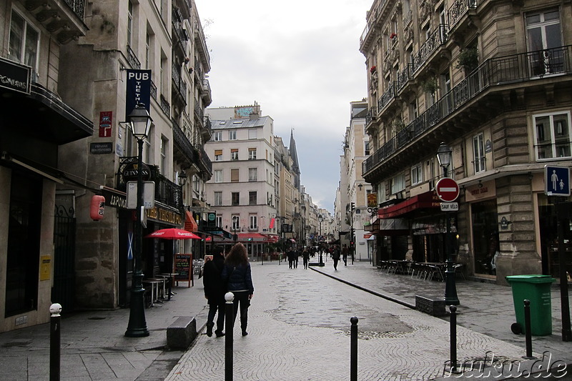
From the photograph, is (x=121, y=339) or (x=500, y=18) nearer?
(x=121, y=339)

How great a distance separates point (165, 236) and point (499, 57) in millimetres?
14168

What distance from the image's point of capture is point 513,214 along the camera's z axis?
17.5 m

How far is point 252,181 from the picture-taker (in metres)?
66.8

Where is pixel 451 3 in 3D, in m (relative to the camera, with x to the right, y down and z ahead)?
(8.21, -9.29, 23.39)

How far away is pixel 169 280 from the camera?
51.4ft

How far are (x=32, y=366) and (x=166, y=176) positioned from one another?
14782mm

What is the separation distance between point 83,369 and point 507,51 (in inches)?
715

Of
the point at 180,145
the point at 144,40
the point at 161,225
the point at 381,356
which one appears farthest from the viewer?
the point at 180,145

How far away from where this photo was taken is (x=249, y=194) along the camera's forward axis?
66.6 metres

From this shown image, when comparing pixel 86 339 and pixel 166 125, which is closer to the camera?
pixel 86 339

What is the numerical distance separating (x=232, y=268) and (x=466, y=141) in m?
16.0

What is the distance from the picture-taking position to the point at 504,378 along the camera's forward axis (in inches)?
232

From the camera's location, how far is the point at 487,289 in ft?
54.5

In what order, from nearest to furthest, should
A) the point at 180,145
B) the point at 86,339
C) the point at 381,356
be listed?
the point at 381,356
the point at 86,339
the point at 180,145

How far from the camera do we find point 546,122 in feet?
57.9

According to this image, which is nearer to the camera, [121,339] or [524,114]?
[121,339]

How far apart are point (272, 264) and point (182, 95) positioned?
84.2 feet

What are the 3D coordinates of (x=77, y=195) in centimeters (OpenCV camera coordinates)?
(-577, 14, 1307)

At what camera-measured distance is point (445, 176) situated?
1291 centimetres

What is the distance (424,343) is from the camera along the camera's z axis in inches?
322

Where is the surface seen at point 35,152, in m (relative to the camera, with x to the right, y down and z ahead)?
(-5.55, -0.84, 10.45)

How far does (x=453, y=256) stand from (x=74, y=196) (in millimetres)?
17672
